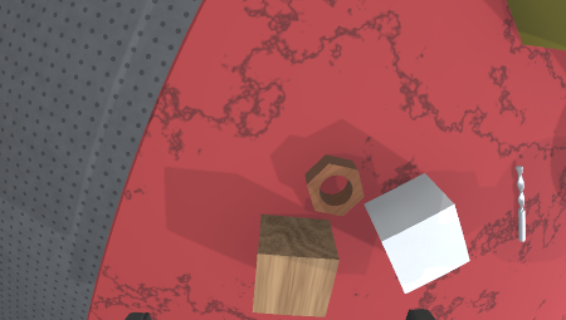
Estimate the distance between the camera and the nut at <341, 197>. 177 millimetres
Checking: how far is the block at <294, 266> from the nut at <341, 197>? 44 millimetres
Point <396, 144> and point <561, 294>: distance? 224 millimetres
